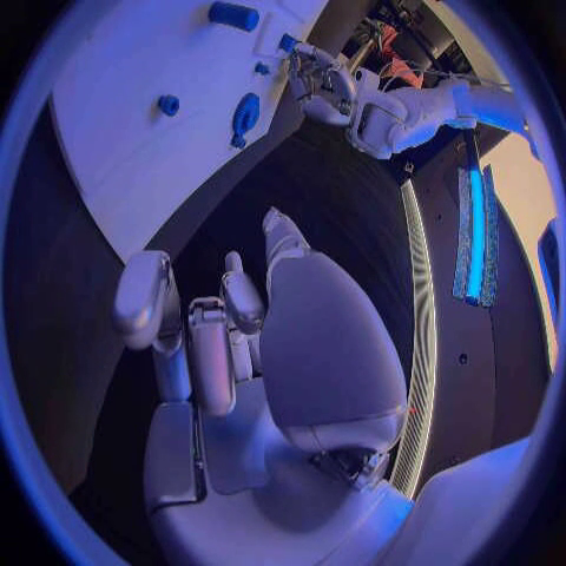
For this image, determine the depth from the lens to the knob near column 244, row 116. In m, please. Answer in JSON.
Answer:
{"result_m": 0.195}
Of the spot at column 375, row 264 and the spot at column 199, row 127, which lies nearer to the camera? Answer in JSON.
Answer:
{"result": "spot at column 199, row 127"}
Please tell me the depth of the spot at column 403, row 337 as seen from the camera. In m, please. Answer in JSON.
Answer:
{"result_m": 1.170}
